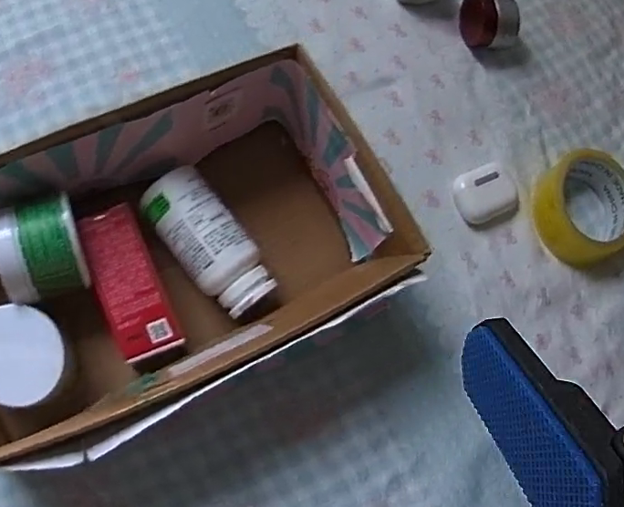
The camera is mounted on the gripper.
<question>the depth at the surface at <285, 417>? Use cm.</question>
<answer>39.5 centimetres.</answer>
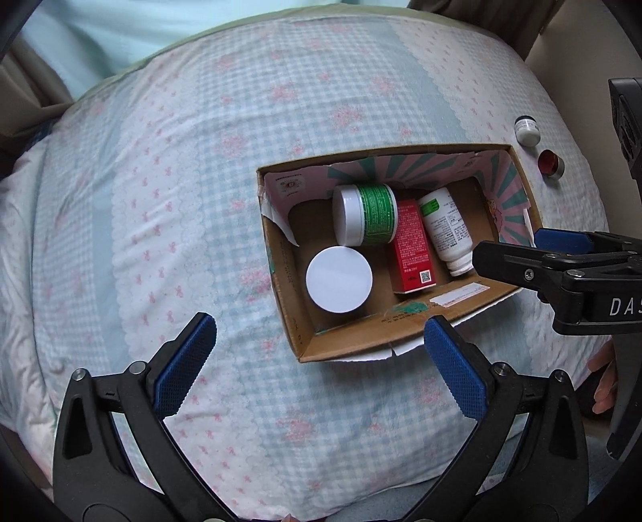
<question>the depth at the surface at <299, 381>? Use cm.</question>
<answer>26.9 centimetres.</answer>
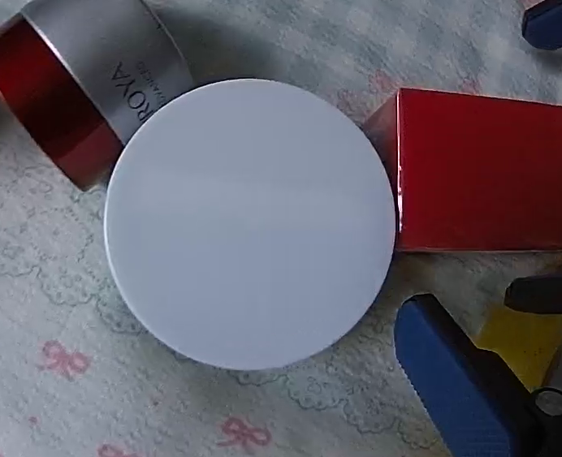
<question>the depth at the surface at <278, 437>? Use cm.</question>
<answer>15.0 centimetres.</answer>
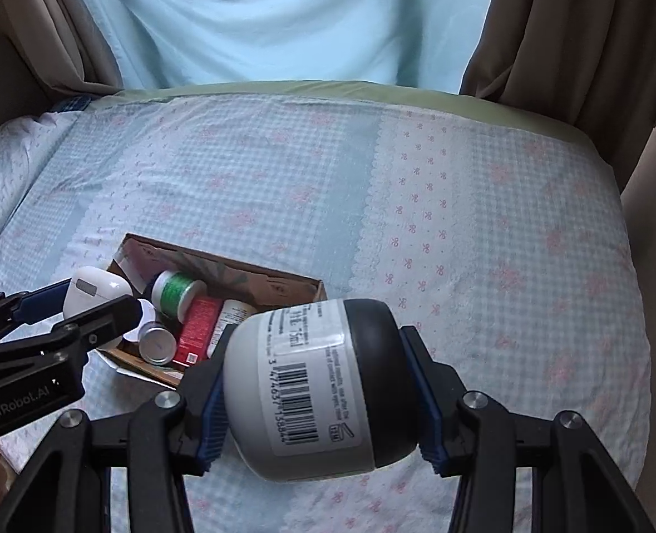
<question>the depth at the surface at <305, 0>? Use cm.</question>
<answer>70.8 centimetres.</answer>
